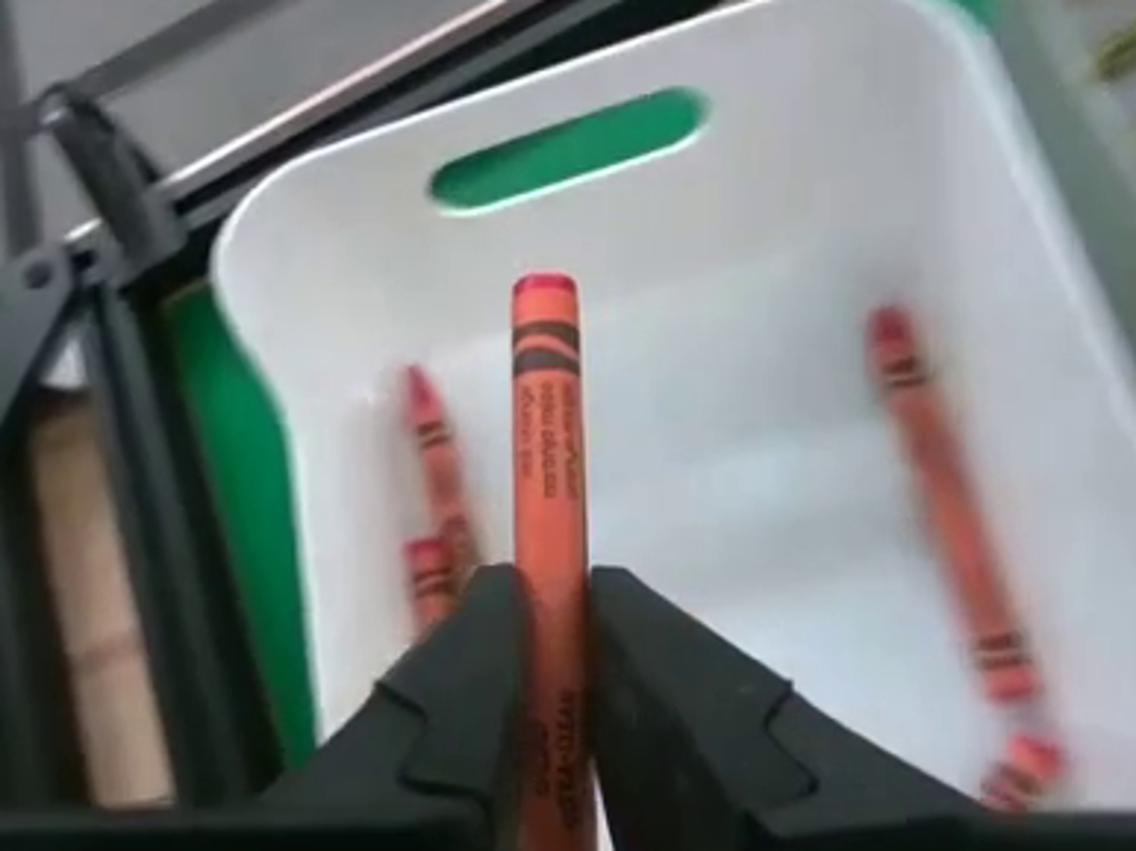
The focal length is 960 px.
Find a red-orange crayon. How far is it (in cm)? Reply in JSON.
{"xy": [1002, 655], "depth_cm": 19.0}
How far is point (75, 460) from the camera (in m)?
0.277
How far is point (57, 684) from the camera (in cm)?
25.3
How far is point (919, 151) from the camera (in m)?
0.181
